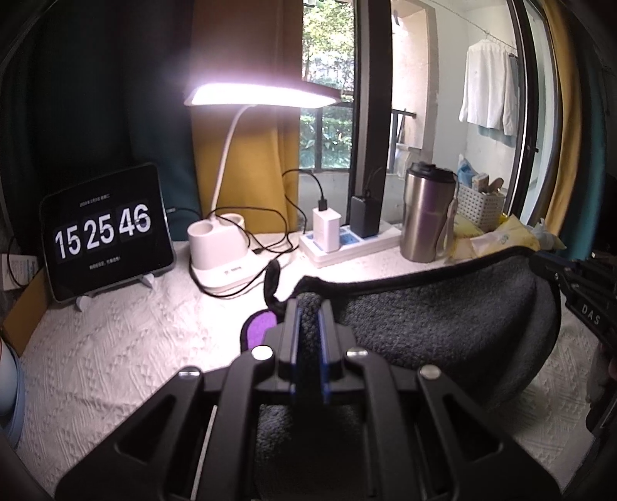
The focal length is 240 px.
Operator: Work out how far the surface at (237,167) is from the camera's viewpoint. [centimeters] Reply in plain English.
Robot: Its depth is about 32.5 centimetres.
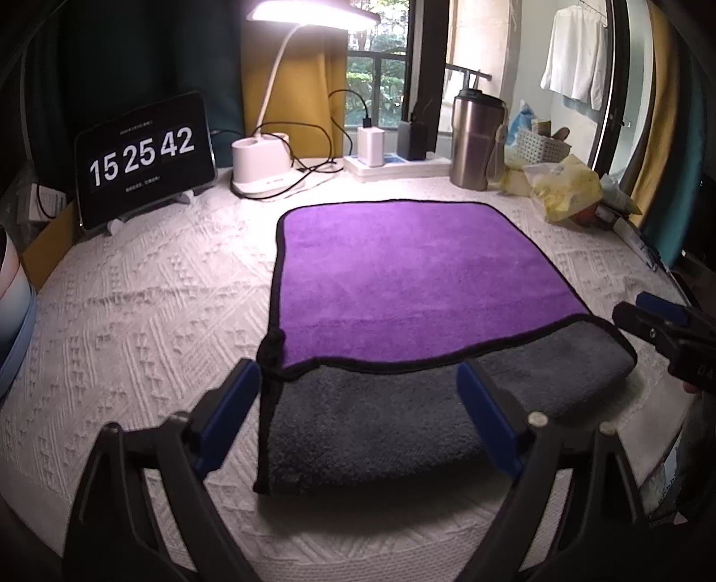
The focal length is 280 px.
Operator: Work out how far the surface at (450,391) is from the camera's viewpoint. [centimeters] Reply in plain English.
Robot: Its depth is about 14.6 centimetres.
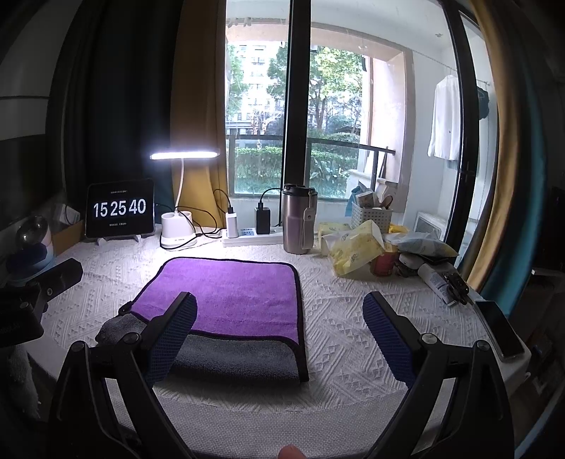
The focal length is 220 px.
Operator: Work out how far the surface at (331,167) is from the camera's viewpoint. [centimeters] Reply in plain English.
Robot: Its depth is about 237.1 centimetres.
